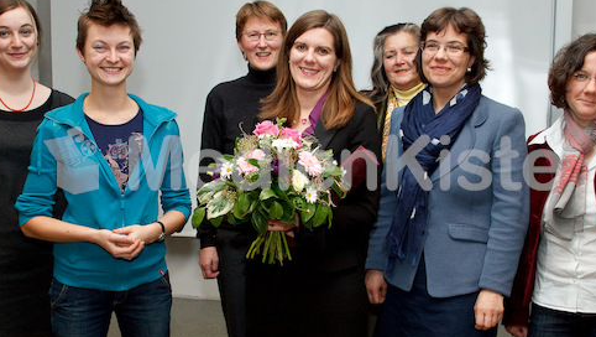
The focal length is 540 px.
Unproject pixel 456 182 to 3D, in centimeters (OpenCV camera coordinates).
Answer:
(55, 5, 184)

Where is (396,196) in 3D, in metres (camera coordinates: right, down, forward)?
(0.37, 0.10, 2.00)

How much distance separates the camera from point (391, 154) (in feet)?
6.66

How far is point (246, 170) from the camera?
64.5 inches

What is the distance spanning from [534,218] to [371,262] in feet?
2.00

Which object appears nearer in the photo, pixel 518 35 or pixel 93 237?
pixel 93 237

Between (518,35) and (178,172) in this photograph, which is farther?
(518,35)

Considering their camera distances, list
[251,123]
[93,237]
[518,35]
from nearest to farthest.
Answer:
[93,237]
[251,123]
[518,35]

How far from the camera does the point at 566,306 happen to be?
1.82m

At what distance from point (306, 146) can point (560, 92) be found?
38.1 inches

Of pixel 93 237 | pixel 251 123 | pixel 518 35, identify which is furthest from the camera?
pixel 518 35

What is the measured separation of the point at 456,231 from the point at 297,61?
0.83 metres

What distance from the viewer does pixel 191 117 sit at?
4.01 m

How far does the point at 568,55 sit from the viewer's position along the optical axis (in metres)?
1.91

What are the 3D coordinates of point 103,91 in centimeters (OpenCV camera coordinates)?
(-69, -27, 191)

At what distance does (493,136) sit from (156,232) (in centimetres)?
121

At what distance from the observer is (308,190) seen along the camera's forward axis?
1.65 m

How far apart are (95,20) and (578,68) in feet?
5.57

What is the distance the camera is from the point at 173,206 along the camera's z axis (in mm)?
2055

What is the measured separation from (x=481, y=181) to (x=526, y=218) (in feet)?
0.66

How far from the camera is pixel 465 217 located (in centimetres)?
185

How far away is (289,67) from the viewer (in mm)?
2048
